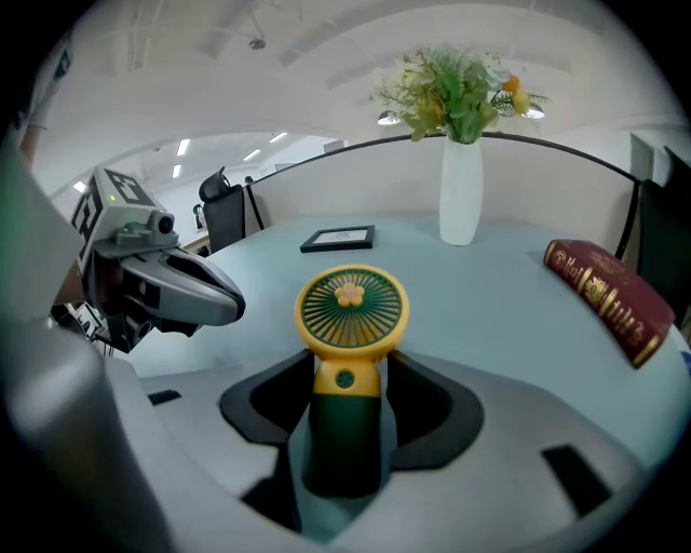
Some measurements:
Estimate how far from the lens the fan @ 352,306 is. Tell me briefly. Close to 10.0 centimeters.
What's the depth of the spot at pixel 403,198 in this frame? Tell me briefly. Maybe 51.0 centimeters.
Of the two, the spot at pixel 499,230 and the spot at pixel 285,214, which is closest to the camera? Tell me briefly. The spot at pixel 499,230, it seems.
